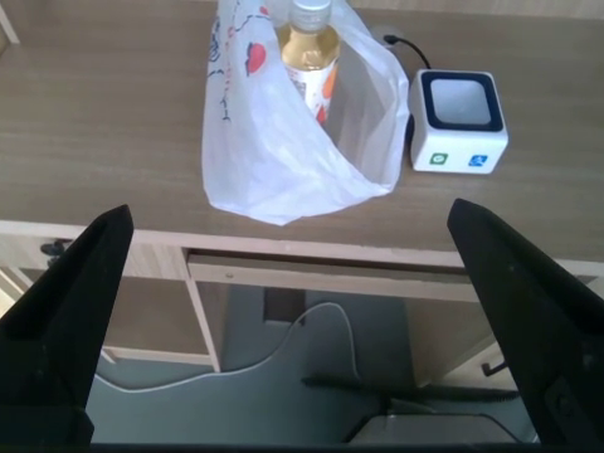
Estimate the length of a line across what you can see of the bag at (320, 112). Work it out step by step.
Real size: about 20.6 cm
Opposite edges: (205, 112), (408, 112)
Size in pixels = 408 - 205 = 203 px
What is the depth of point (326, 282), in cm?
54.3
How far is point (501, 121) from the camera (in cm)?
45.3
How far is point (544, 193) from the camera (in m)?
0.48
